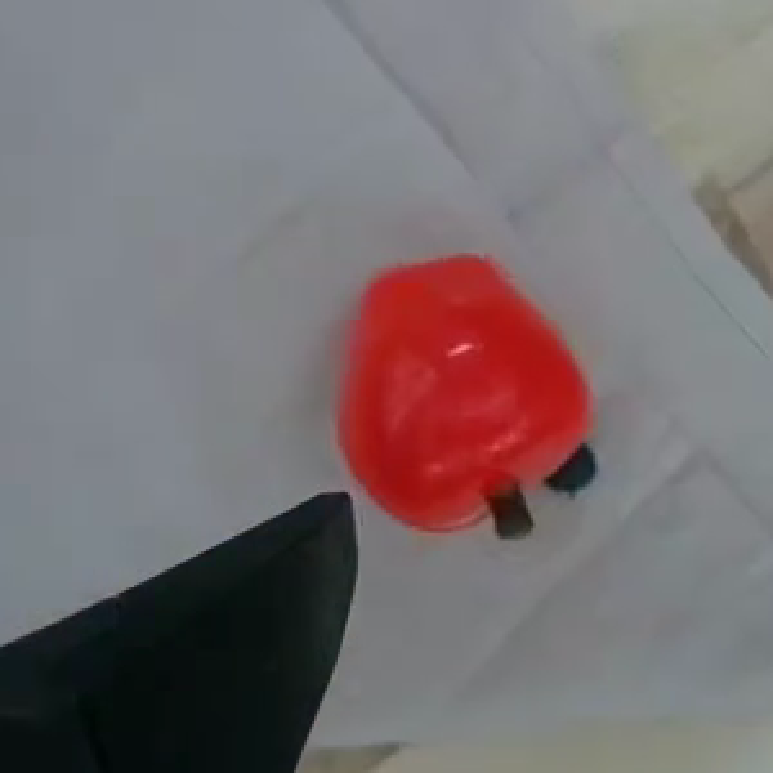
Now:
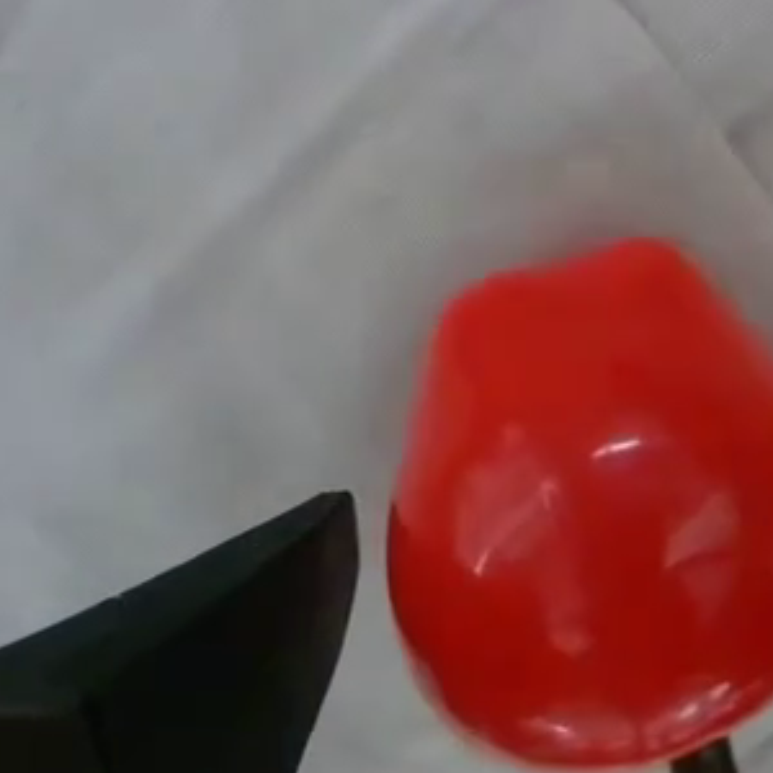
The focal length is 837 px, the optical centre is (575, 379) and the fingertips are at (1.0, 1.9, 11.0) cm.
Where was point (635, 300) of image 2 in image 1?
[464, 281]
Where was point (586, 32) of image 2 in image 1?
[430, 160]
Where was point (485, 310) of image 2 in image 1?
[390, 286]
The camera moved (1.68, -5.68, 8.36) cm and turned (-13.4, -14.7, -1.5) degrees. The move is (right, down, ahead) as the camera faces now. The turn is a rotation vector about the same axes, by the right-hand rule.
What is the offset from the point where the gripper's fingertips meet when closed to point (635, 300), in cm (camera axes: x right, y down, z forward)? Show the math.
In image 1: (464, 281)
Lens distortion: small
Corrected for the turn = (464, 281) rotated by (13.4, 14.7, 1.5) degrees = (686, 72)
Disparity in y = 72 - 300 = -228 px
Pixels from centre = 72 - 379 = -307 px
Depth = (focal length * move down - pixels from centre * move ahead) / disparity = (837 * (-5.68) - (-307) * 8.36) / (-228) = (-4754.16 - (-2566.52)) / (-228) = -2187.64 / (-228) = 9.6 cm
Right of the camera = (x - centre x) * depth / focal length = (635 - 575) * 9.6 / 837 = 0.7 cm
Down from the camera = (y - centre y) * depth / focal length = (300 - 379) * 9.6 / 837 = -0.9 cm
From the fingertips = (right, down, depth) - fingertips = (0.7, -0.9, 9.6) - (1.0, 1.9, 11.0) = (-0.3, -2.8, -1.4) cm
Is that point where the fingertips would close? no
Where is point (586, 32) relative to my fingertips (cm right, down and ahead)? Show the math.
In image 1: (430, 160)
Lens distortion: small
Corrected for the turn = (430, 160) rotated by (13.4, 14.7, 1.5) degrees = (653, -65)
Disparity in y = -65 - 32 = -97 px
Pixels from centre = -65 - 379 = -444 px
Depth = (focal length * move down - pixels from centre * move ahead) / disparity = (837 * (-5.68) - (-444) * 8.36) / (-97) = (-4754.16 - (-3711.84)) / (-97) = -1042.32 / (-97) = 10.7 cm
Right of the camera = (x - centre x) * depth / focal length = (586 - 575) * 10.7 / 837 = 0.1 cm
Down from the camera = (y - centre y) * depth / focal length = (32 - 379) * 10.7 / 837 = -4.4 cm
From the fingertips = (right, down, depth) - fingertips = (0.1, -4.4, 10.7) - (1.0, 1.9, 11.0) = (-0.9, -6.3, -0.3) cm
Is that point where the fingertips would close? no
